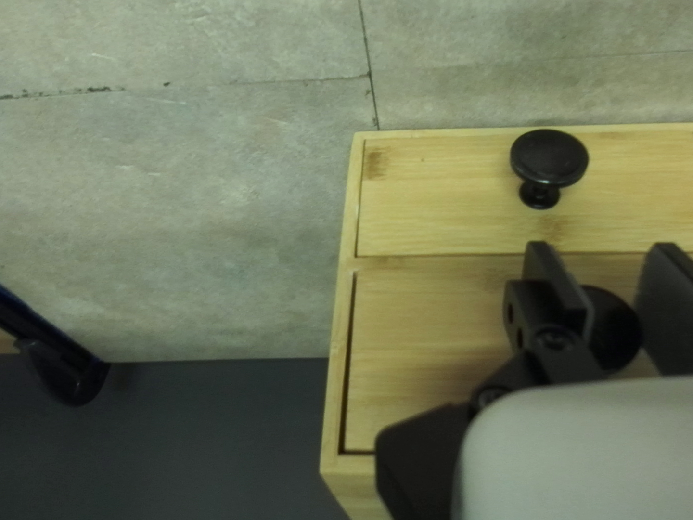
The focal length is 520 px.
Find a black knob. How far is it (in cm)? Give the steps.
Position in the image: (547, 152)
Edges: (517, 138), (566, 186)
Span in the image = √((566 − 517)² + (186 − 138)²) = 69 px
True span ≈ 3.0 cm
Distance from the camera = focal length × true span / span in the image = 520 × 3.0 / 69 = 22.6 cm
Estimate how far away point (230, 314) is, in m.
0.424
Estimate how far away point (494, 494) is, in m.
0.068
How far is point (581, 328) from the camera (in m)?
0.121
